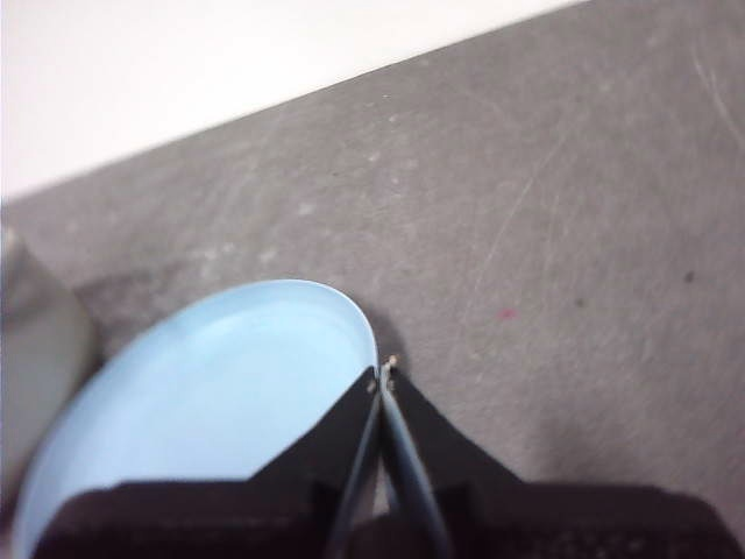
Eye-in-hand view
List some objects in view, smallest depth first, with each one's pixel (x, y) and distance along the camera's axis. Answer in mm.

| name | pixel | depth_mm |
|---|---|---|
| gray cup | [49, 344] | 309 |
| light blue plate | [217, 389] | 317 |

